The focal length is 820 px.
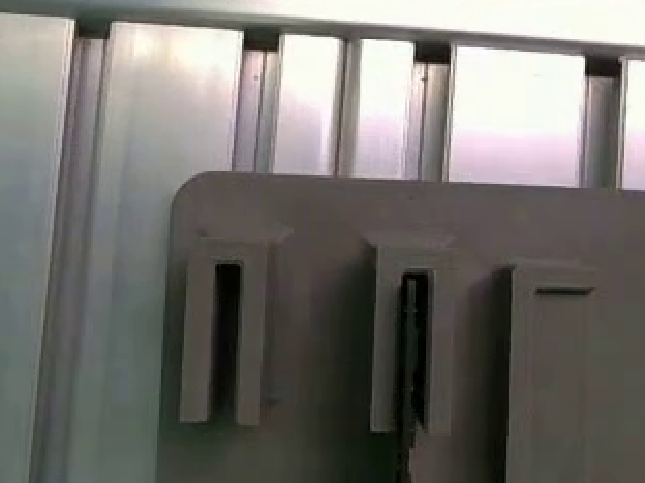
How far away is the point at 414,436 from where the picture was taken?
16.6 centimetres

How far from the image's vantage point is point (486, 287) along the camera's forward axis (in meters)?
0.18

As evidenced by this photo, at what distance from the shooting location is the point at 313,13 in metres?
0.18

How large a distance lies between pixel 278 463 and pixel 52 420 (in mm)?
52

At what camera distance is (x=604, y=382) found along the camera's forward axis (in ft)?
0.59

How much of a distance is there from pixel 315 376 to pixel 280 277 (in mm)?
23

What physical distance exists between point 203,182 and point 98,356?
0.05 meters

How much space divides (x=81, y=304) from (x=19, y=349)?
0.056ft

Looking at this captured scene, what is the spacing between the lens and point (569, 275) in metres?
0.17

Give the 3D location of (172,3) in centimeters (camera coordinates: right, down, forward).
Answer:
(-3.4, -5.5, 18.5)

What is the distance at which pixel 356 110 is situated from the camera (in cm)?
18.6

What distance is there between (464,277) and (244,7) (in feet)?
0.26

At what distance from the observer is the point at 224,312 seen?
16.6 centimetres

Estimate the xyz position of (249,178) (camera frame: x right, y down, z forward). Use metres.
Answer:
(-0.016, -0.014, 0.180)

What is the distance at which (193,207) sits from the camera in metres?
0.18

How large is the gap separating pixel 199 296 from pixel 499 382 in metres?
0.07

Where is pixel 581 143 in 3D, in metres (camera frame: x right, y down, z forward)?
(0.059, -0.023, 0.186)

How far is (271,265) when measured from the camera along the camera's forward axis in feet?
0.56
